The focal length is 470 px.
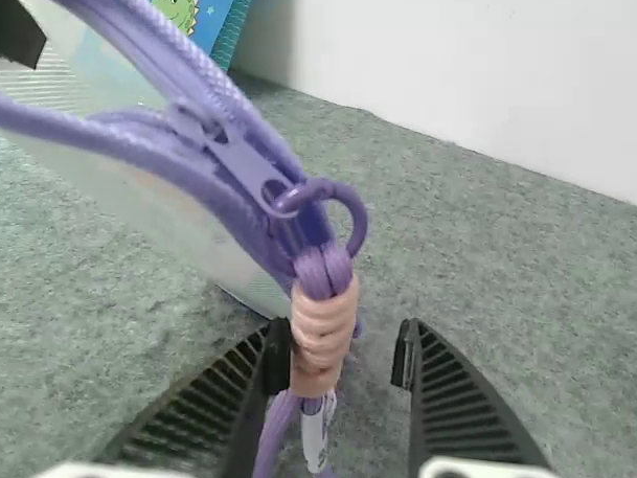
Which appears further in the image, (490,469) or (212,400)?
(212,400)

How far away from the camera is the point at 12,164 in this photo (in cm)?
41.1

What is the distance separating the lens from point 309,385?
0.129m

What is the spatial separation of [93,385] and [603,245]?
36.0cm

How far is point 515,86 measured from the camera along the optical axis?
0.426m

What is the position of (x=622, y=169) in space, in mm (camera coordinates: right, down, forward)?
(265, -60, 405)

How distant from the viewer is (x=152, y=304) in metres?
0.289

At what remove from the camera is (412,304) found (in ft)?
0.984

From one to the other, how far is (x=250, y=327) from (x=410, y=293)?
4.17 inches

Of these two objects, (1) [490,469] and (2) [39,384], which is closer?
(1) [490,469]

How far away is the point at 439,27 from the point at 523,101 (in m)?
0.104

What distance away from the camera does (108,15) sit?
0.098 m

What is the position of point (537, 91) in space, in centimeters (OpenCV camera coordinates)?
(19.4, -13.1, 41.6)

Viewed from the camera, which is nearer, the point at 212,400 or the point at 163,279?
the point at 212,400

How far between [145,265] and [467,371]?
26.1 cm

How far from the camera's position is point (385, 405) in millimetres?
243

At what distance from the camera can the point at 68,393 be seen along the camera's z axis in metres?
0.240

